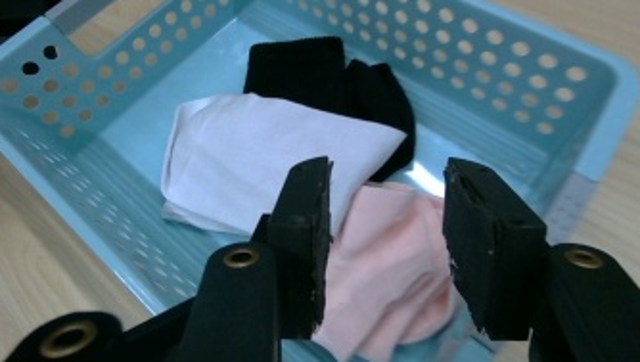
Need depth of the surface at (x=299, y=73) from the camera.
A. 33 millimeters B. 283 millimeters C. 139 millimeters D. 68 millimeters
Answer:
B.
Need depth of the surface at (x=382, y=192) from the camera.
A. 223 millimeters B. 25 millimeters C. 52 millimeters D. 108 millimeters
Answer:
A.
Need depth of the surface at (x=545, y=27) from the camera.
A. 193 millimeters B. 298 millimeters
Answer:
A.
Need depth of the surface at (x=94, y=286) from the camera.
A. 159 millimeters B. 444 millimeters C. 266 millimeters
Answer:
C.
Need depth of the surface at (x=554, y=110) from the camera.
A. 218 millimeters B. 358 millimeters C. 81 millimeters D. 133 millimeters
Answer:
A.
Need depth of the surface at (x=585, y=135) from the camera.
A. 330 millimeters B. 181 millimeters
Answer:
B.
